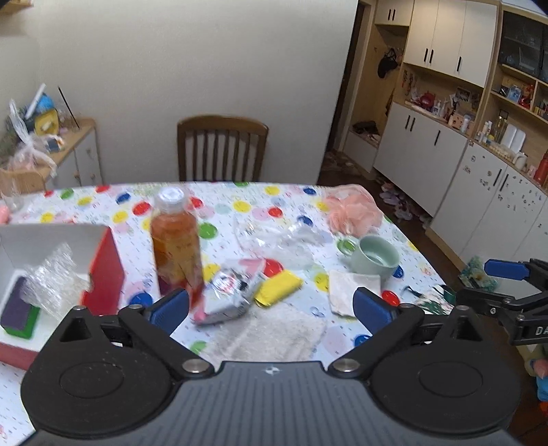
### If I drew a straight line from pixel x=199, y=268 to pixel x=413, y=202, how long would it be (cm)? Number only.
245.1

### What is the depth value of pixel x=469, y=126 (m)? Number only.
1.510

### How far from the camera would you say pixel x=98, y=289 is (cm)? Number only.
26.3

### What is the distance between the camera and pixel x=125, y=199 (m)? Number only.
0.539

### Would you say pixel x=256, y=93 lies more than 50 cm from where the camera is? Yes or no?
yes

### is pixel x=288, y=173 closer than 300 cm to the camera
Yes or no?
yes

